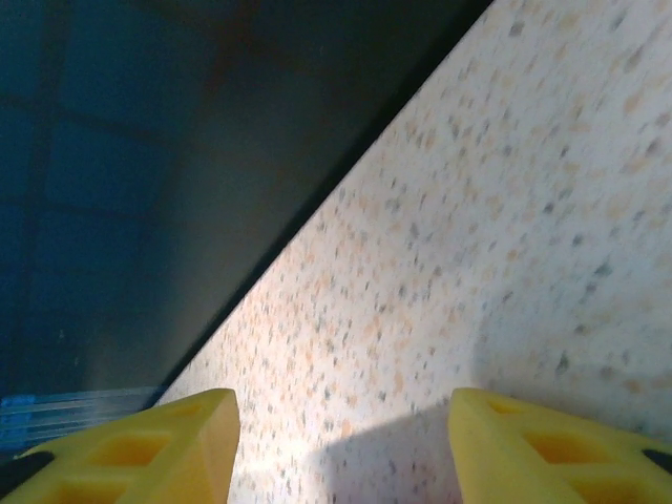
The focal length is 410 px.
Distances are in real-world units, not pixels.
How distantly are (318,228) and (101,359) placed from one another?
0.17 m

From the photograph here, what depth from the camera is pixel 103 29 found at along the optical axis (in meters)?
0.09

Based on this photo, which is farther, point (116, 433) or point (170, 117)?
point (170, 117)

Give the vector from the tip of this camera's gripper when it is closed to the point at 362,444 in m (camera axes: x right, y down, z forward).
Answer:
(0.007, 0.026, 0.038)

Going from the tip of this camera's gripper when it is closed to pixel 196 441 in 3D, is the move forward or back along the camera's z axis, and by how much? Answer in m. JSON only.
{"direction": "back", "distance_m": 0.025}

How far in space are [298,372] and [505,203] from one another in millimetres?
103

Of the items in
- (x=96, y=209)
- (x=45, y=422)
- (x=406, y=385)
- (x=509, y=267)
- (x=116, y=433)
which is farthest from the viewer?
(x=45, y=422)

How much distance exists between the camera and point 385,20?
0.11 metres

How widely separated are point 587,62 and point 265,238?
0.13m

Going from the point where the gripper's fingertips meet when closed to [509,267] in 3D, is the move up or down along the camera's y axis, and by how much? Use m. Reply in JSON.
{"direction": "up", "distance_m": 0.032}

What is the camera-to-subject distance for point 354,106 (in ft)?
0.42

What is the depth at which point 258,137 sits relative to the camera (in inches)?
5.11

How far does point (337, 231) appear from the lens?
0.15 metres

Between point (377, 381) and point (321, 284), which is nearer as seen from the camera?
point (377, 381)

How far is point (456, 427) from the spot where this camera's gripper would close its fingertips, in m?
0.03

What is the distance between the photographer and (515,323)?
9.4 centimetres

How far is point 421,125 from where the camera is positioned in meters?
0.12

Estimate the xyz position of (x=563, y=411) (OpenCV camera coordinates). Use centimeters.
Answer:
(4.7, 3.2, 8.4)

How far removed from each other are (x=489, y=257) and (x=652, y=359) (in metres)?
0.04

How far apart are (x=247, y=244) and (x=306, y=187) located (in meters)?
0.04

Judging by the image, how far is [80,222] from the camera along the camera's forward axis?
14.1cm

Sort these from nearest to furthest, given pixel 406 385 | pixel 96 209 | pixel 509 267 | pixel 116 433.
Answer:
pixel 116 433 → pixel 509 267 → pixel 406 385 → pixel 96 209

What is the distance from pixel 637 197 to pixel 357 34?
3.04 inches

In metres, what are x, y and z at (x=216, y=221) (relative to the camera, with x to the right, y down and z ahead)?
(-0.047, -0.014, 0.160)

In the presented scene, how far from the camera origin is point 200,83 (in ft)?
0.36

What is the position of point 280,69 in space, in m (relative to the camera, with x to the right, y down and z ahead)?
(-0.016, -0.051, 0.112)

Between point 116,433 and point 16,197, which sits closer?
point 116,433
